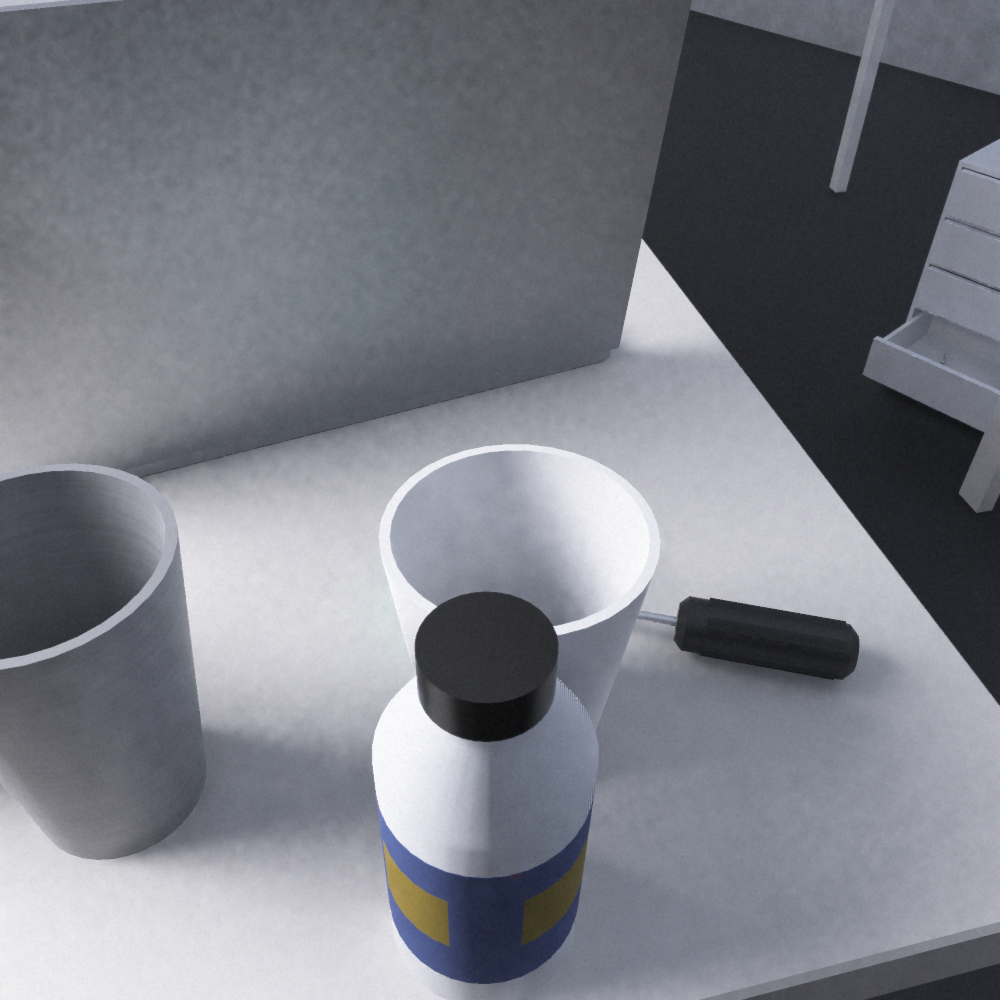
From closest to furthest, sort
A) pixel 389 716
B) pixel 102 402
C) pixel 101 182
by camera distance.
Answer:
pixel 389 716 → pixel 101 182 → pixel 102 402

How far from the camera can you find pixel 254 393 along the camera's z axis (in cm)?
41.3

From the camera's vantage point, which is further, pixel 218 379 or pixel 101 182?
pixel 218 379

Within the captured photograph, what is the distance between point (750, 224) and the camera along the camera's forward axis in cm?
252.1

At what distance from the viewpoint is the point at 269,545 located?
0.39 meters

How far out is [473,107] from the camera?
1.180 feet

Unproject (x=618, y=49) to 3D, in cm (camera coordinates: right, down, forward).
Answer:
(4.5, -17.0, 36.8)

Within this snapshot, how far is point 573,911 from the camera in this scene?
0.26 metres

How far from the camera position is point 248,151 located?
0.34 meters

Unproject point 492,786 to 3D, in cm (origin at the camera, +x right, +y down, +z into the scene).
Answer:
(-0.2, 6.0, 20.4)

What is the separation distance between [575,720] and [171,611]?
4.19 inches

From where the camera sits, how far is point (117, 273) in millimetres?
347

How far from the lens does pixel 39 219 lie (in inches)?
12.68

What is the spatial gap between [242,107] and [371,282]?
0.09 metres

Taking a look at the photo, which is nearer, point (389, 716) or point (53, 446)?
point (389, 716)

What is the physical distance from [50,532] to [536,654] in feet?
0.52

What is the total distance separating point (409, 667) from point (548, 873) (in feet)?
0.44
